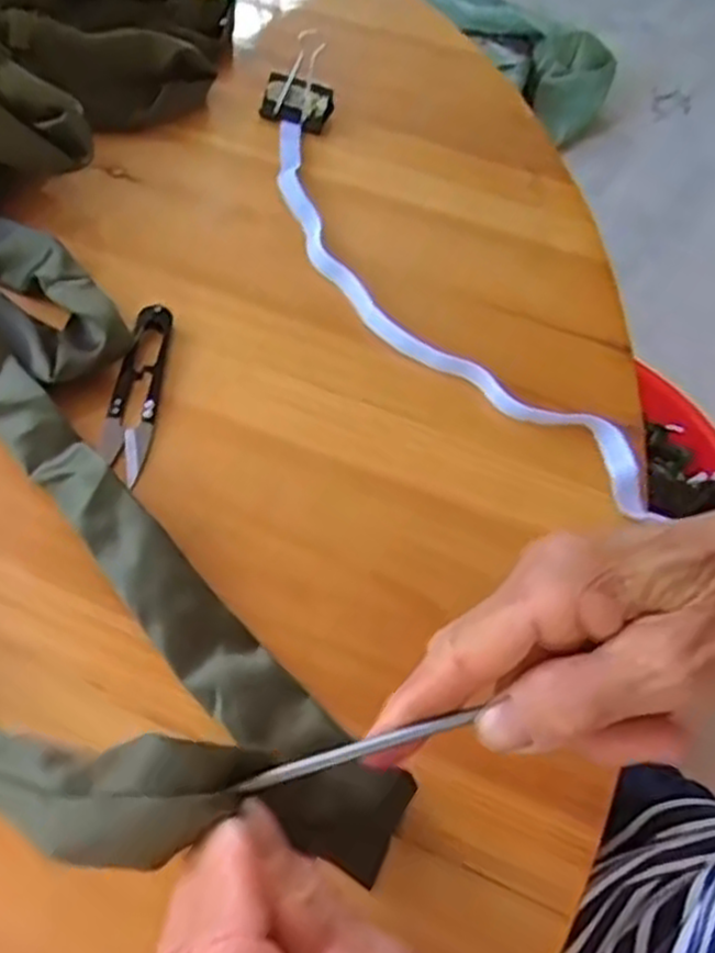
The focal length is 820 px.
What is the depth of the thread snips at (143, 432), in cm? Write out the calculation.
Edge pixels: (169, 309), (123, 479)
Actual size ≈ 8.5 cm
Size in pixels = sqrt((169 - 123)^2 + (479 - 309)^2) = 176 px
Distance = focal length * actual size / size in pixels = 820 * 8.5 / 176 = 39.6 cm
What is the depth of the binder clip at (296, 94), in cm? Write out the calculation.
Edge pixels: (303, 46), (303, 131)
Actual size ≈ 5.3 cm
Size in pixels = 131 - 46 = 85 px
Distance = focal length * actual size / size in pixels = 820 * 5.3 / 85 = 51.1 cm
